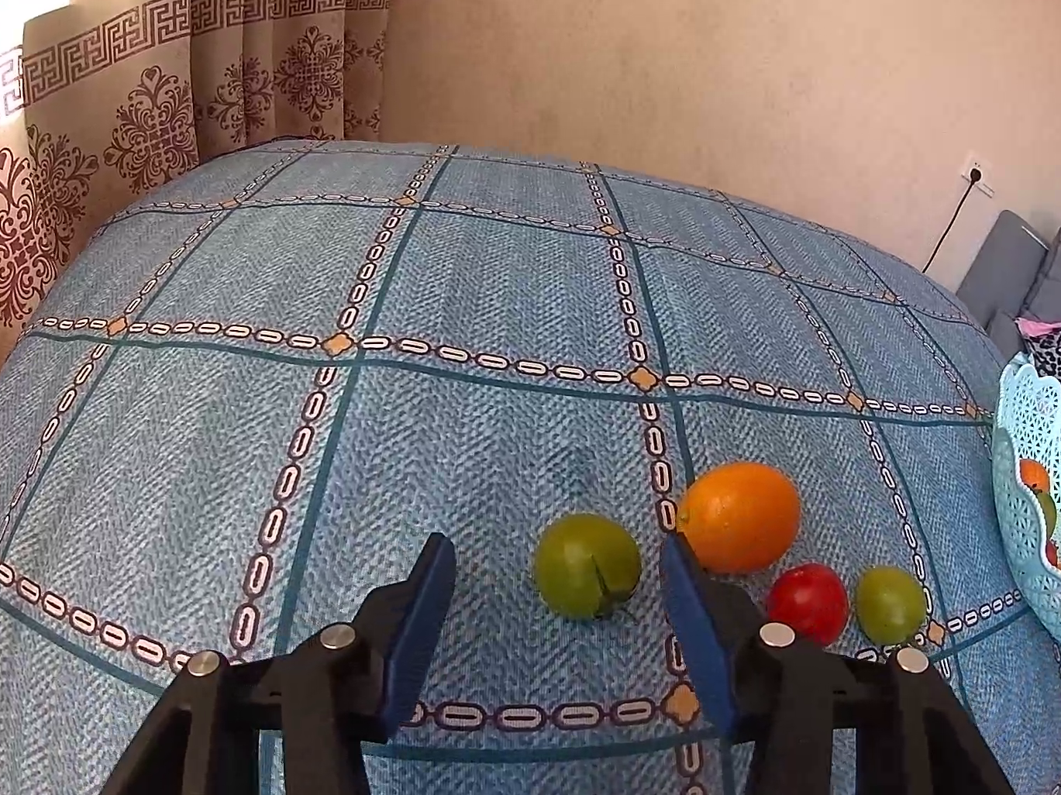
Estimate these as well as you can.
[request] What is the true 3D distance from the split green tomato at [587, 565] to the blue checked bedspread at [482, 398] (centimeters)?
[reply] 8.3 cm
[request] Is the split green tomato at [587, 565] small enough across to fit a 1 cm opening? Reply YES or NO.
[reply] NO
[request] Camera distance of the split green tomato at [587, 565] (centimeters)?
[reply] 11.9 cm
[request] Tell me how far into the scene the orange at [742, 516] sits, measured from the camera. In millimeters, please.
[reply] 133 mm
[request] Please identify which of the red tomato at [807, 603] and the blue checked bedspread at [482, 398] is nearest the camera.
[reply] The red tomato
